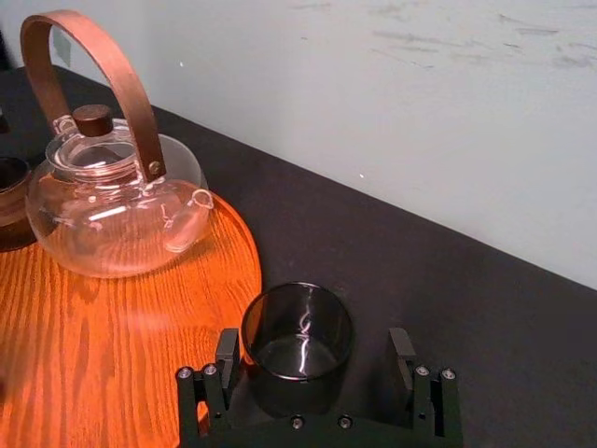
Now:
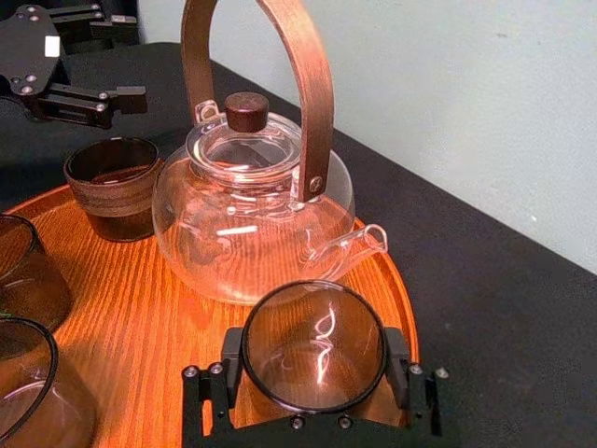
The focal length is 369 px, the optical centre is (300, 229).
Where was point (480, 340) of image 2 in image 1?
[316, 268]
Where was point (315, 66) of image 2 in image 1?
[127, 79]
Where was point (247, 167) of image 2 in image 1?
[103, 163]
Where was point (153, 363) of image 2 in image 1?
[49, 336]
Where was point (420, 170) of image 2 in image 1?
[277, 152]
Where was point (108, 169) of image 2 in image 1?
out of view
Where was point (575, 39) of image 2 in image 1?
[346, 39]
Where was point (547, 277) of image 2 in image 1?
[368, 217]
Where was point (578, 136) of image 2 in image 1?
[368, 109]
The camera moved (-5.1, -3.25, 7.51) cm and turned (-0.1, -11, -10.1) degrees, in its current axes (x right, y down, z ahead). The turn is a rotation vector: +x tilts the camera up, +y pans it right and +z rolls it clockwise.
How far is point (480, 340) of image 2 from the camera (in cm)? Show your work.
Same point in image 1: (316, 268)
Lens distortion: small
Without the rotation = (316, 268) rotated by (0.1, 11, 10.1) degrees = (381, 277)
Disparity in x = 381 − 480 = -99 px
Pixels from centre = 381 − 300 = 81 px
Depth = (focal length × move right − pixels from centre × move ahead) ÷ disparity = (369 × (-5.1) − 81 × 7.51) ÷ (-99) = (-1881.9 − 608.31) ÷ (-99) = -2490.21 ÷ (-99) = 25.2 cm
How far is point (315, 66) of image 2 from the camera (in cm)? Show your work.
Same point in image 1: (127, 79)
Lens distortion: small
Without the rotation = (127, 79) rotated by (0.1, 11, 10.1) degrees = (233, 67)
Disparity in x = 233 − 315 = -82 px
Pixels from centre = 233 − 300 = -67 px
Depth = (focal length × move right − pixels from centre × move ahead) ÷ disparity = (369 × (-5.1) − (-67) × 7.51) ÷ (-82) = (-1881.9 − (-503.17)) ÷ (-82) = -1378.73 ÷ (-82) = 16.8 cm
